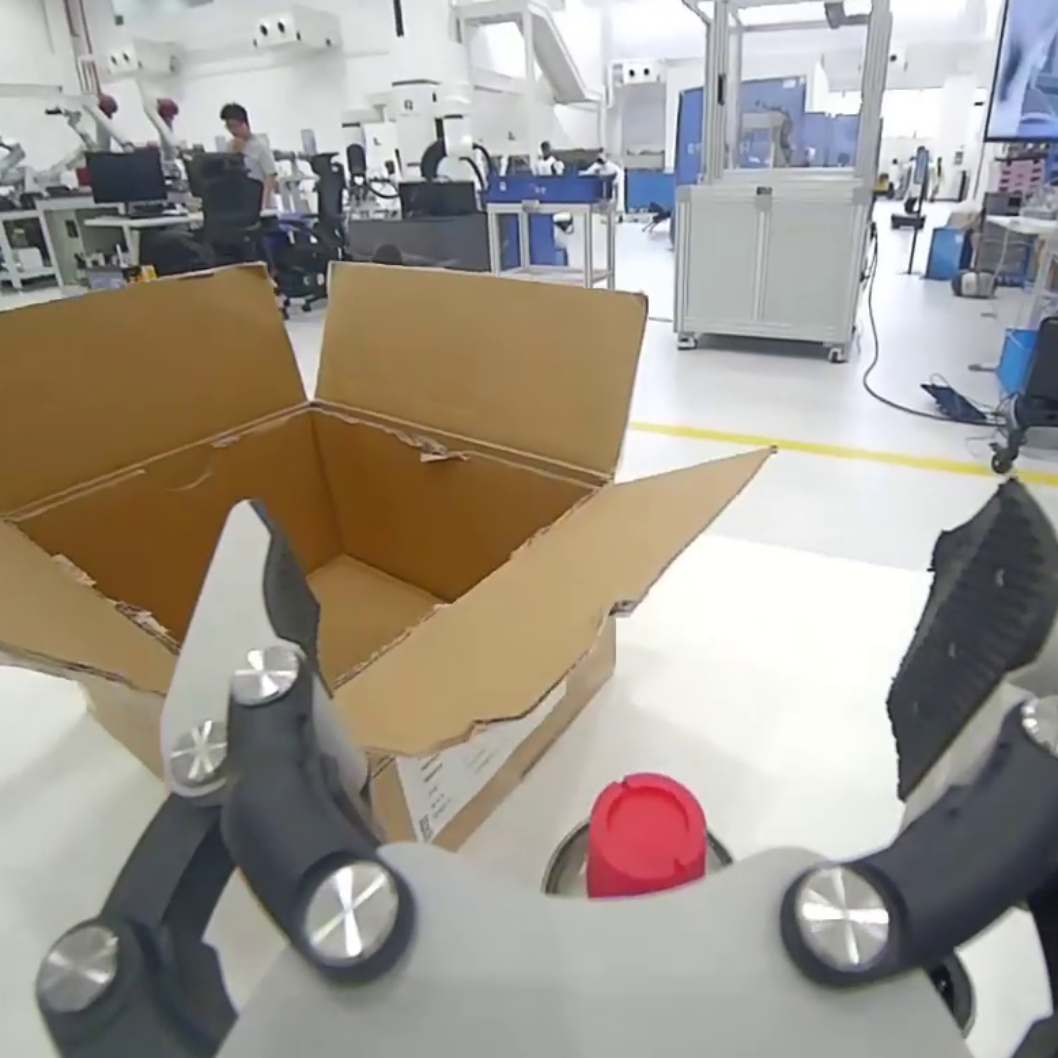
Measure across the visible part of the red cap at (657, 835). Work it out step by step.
Physical span ≈ 3.2 cm
Edge pixels: (589, 835), (706, 835)
Span in the image = 706 − 589 = 117 px
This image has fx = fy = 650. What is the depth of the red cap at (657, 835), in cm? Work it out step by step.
Distance = focal length × physical span ÷ span in the image = 650 × 3.2 ÷ 117 = 17.8 cm
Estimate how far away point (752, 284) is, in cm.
336.5
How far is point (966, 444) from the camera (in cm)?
245.5
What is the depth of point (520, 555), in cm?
34.7
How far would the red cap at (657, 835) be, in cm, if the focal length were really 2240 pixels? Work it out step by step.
Distance = focal length × physical span ÷ span in the image = 2240 × 3.2 ÷ 117 = 61.3 cm
